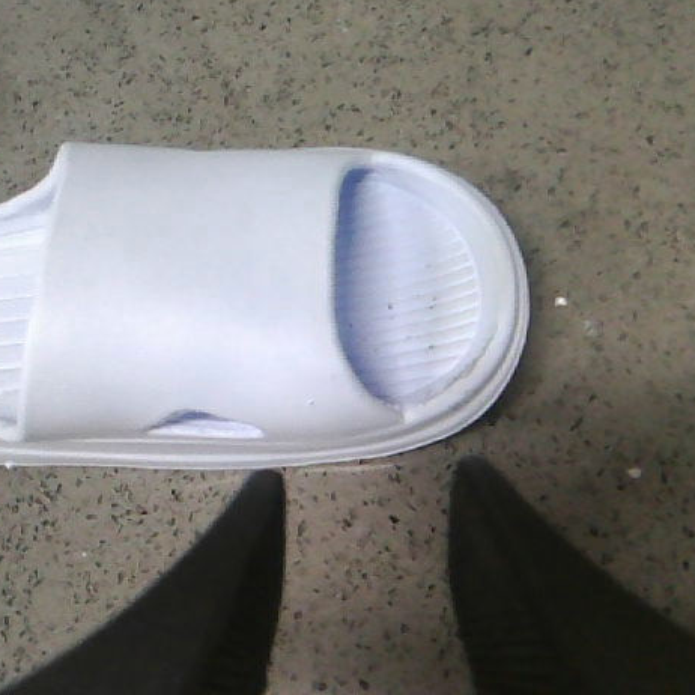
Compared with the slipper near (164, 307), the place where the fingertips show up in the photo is lower.
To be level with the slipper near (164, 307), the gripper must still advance 7.6 cm.
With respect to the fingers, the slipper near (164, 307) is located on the left.
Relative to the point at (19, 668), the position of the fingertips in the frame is higher.
